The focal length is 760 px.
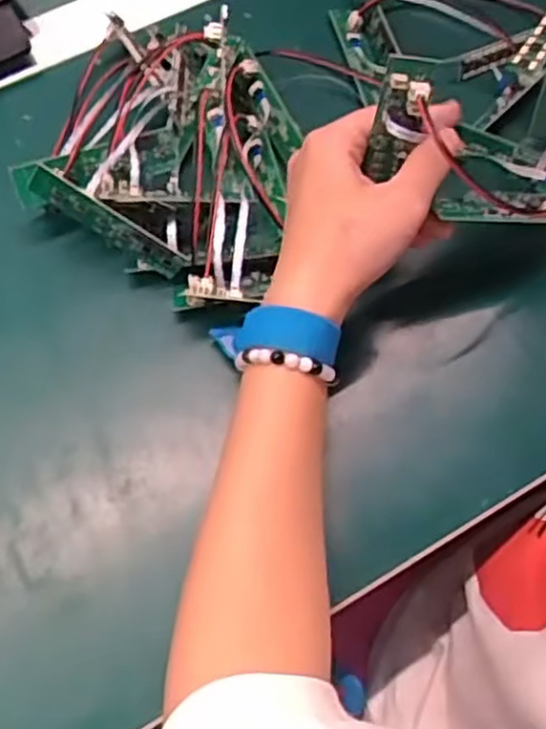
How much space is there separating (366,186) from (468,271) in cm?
11.1

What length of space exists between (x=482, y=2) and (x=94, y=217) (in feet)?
0.976

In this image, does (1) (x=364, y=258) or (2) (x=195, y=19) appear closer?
(1) (x=364, y=258)

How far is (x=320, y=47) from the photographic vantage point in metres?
0.460

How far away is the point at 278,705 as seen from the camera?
0.276 m

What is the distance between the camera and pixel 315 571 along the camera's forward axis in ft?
1.028

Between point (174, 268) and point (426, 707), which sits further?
point (426, 707)

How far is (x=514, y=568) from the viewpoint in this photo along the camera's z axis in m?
0.389

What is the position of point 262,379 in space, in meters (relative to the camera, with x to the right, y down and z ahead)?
(-0.004, 0.006, 0.313)

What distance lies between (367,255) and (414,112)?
6.6 cm

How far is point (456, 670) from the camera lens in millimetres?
468

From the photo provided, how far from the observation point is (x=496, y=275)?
0.411 meters

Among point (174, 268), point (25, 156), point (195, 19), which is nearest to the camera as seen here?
point (174, 268)

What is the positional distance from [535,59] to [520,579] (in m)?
0.237

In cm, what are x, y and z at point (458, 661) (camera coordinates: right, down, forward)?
(11.1, 17.6, 46.8)

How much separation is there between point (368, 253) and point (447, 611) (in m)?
0.277

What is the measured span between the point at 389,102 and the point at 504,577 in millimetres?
240

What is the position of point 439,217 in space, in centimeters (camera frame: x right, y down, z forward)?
(7.7, -6.8, 34.8)

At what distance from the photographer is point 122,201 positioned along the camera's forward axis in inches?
14.67

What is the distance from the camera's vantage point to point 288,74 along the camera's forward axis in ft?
1.462

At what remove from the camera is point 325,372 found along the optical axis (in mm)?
321

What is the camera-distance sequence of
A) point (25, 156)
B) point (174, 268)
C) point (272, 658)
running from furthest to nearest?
1. point (25, 156)
2. point (174, 268)
3. point (272, 658)
